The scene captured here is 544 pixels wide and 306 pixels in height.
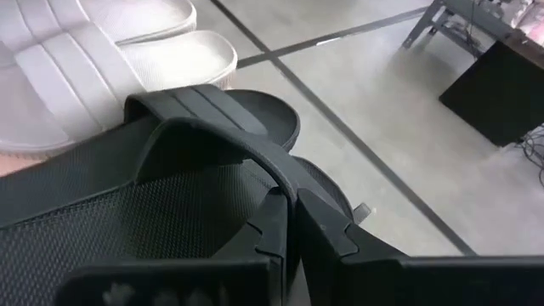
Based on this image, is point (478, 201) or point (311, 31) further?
point (311, 31)

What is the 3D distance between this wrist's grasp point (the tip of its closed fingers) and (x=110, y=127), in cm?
19.5

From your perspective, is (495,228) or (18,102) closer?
(18,102)

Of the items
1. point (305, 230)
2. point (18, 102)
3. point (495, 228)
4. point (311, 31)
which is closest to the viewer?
point (305, 230)

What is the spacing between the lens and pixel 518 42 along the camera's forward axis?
1.869 metres

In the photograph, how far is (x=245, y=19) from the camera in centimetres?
222.6

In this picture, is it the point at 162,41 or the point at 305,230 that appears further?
the point at 162,41

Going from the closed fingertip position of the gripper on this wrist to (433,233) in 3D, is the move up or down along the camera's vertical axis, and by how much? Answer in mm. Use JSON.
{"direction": "down", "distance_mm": 429}

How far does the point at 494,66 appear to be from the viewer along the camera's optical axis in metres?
1.911

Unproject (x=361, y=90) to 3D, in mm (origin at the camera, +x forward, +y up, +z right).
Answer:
(2090, 462, 687)

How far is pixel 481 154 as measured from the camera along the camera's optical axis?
2020 mm

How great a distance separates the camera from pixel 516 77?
1845mm

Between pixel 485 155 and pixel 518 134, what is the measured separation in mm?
243

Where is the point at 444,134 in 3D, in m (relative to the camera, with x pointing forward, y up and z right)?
(2.043, 0.126, 1.288)

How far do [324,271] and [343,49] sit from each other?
2517mm

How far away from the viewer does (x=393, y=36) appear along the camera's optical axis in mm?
2700

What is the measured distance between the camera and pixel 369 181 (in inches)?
63.12

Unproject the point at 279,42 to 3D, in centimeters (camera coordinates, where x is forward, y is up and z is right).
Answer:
(216.7, 85.8, 6.7)

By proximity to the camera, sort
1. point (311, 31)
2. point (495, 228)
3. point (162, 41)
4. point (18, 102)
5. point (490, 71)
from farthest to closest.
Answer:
point (311, 31)
point (490, 71)
point (495, 228)
point (162, 41)
point (18, 102)

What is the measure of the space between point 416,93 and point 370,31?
2.689ft

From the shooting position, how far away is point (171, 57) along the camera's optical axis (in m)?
0.294

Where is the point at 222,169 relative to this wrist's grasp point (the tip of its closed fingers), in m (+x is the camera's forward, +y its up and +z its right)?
(0.058, 0.008, -0.040)

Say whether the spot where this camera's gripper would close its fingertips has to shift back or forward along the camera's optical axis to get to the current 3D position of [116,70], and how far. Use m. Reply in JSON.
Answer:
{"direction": "forward", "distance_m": 0.117}

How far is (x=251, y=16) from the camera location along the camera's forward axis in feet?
7.452

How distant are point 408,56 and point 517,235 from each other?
1.678m

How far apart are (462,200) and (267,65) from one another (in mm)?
1544

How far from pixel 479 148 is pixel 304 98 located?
1.392 m
